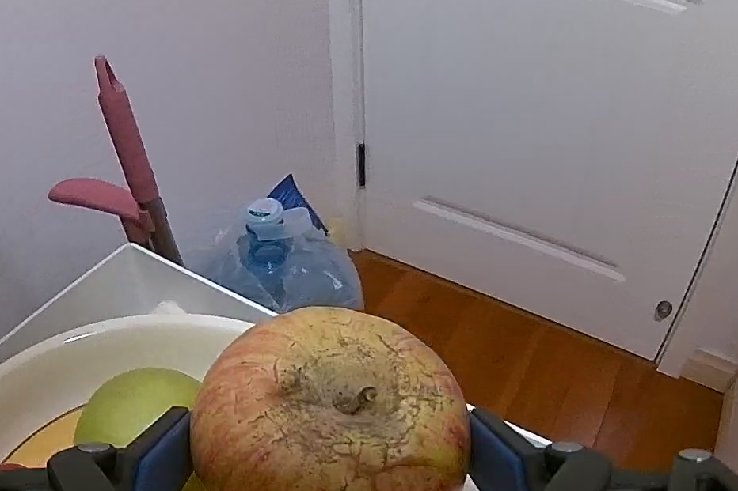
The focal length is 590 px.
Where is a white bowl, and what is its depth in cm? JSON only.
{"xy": [51, 378], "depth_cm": 22.5}
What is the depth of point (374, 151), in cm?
128.1
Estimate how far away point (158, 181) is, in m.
0.913
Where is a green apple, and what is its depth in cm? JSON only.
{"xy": [130, 399], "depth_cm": 18.0}
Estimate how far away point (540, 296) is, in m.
1.258
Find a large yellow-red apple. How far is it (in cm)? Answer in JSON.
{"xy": [328, 424], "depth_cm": 11.0}
